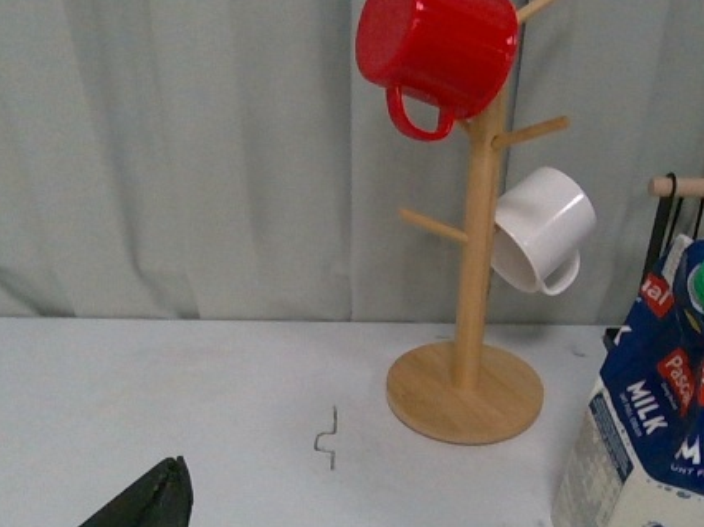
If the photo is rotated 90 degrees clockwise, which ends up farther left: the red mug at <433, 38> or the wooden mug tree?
the wooden mug tree
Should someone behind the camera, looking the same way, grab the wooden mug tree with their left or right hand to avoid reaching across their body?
right
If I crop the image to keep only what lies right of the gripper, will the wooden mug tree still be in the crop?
yes
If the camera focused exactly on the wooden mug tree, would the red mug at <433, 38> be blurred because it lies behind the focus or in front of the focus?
in front of the focus
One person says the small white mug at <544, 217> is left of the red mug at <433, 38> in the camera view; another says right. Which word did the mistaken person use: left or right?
left
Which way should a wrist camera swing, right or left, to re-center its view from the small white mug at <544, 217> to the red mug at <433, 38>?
left
